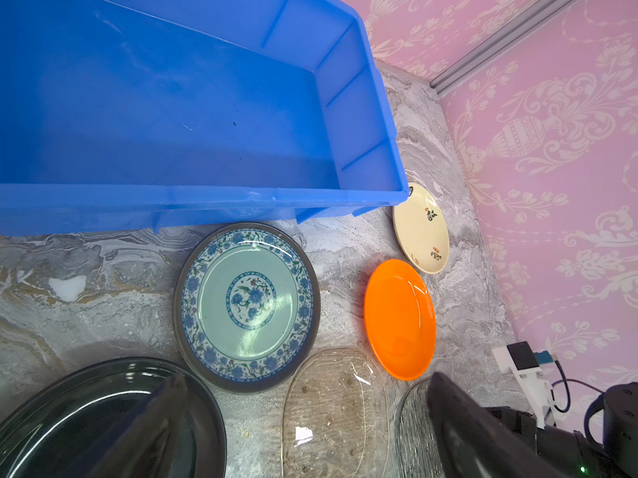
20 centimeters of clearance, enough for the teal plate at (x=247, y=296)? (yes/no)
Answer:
Yes.
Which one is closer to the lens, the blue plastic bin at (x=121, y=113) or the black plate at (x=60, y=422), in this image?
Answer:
The black plate.
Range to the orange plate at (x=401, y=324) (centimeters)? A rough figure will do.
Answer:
39 centimeters.
